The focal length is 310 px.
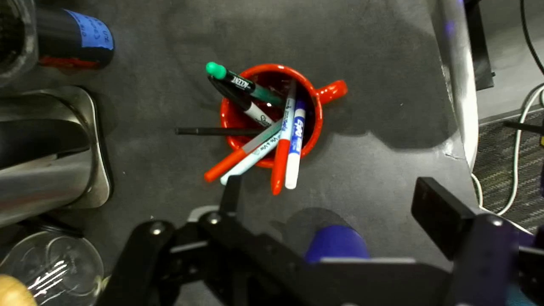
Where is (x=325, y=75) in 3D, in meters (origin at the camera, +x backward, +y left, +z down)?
(-0.333, -0.057, -0.083)

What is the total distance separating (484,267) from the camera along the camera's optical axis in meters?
0.084

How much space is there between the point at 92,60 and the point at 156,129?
0.349 feet

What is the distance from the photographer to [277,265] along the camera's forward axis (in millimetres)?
83

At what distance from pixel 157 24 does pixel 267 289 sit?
0.365m

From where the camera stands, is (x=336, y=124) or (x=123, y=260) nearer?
(x=123, y=260)

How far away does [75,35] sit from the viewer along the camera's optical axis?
33.1 centimetres

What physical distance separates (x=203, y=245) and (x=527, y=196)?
1.359 m

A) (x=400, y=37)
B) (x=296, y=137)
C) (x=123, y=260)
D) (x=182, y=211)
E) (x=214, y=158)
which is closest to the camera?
(x=123, y=260)

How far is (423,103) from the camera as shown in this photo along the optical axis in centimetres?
31.6

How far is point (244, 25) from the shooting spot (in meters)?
0.343

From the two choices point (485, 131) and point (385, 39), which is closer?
point (385, 39)

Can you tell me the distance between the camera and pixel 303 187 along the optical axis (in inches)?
14.33

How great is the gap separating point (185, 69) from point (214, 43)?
0.154ft

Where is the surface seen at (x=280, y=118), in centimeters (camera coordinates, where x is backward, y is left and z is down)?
(-32.6, -0.8, -3.7)

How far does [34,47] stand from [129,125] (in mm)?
139

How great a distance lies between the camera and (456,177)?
1.058 ft

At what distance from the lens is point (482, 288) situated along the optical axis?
0.242 ft

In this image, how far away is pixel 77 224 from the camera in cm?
45.1

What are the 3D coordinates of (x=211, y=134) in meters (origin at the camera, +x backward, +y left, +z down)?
(-0.274, 0.054, -0.017)

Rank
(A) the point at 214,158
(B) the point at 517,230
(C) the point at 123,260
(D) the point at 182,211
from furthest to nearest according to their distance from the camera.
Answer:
(D) the point at 182,211, (A) the point at 214,158, (B) the point at 517,230, (C) the point at 123,260

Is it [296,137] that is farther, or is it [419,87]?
[419,87]

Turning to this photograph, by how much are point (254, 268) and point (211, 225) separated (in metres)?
0.029
